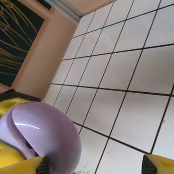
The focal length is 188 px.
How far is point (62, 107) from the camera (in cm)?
56.4
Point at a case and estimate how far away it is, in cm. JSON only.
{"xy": [42, 137], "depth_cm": 9.4}
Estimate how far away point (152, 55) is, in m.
0.369
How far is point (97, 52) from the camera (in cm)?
54.0
